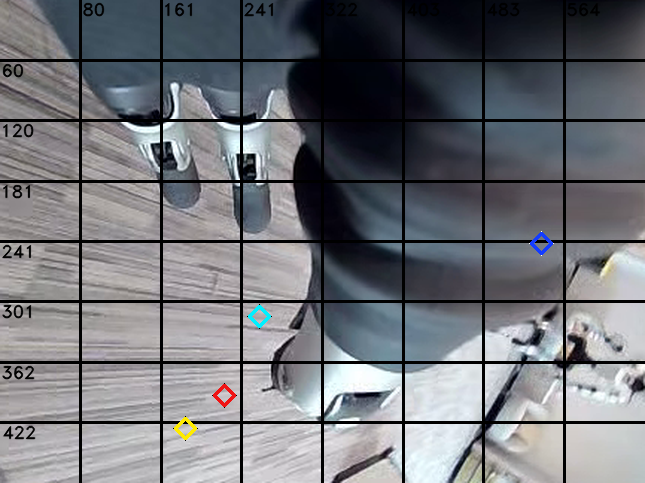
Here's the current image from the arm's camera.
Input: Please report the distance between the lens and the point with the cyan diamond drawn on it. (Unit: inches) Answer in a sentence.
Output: The depth of the point with the cyan diamond drawn on it is 46.6 inches.
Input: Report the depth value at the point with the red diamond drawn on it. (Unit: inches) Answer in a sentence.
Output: The distance from the camera to the point with the red diamond drawn on it is 47.4 inches.
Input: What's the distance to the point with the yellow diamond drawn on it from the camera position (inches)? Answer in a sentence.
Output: The z-distance from the camera to the point with the yellow diamond drawn on it is 44.3 inches.
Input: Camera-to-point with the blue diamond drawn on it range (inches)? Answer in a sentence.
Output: The depth at the point with the blue diamond drawn on it is 2.7 inches.
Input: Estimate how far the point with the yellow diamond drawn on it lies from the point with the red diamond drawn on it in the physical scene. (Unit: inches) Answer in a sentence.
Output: The Euclidean distance from the point with the red diamond drawn on it to the point with the yellow diamond drawn on it measures 5.1 inches.
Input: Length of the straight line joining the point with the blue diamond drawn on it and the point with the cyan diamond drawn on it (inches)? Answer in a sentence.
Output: The actual distance between the point with the blue diamond drawn on it and the point with the cyan diamond drawn on it is close to 45.2 inches.
